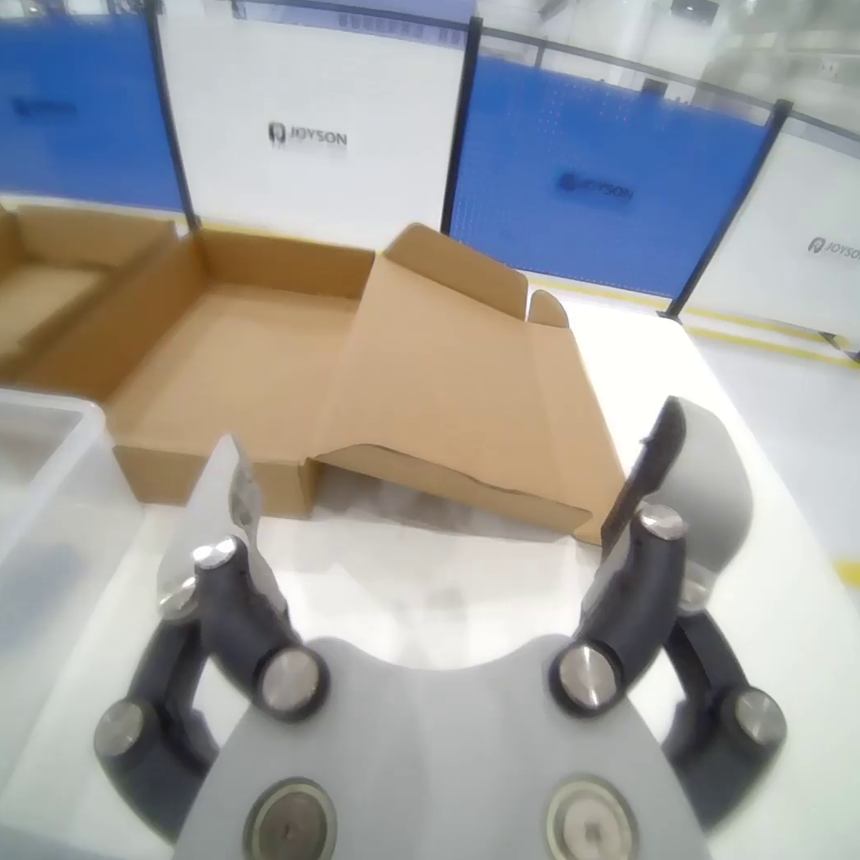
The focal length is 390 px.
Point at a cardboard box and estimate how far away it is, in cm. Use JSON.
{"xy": [406, 366], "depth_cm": 34.2}
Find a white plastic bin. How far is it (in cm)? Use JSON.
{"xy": [48, 550], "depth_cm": 18.1}
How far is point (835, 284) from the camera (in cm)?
234.9
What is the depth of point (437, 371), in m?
0.35
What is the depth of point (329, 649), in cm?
6.4
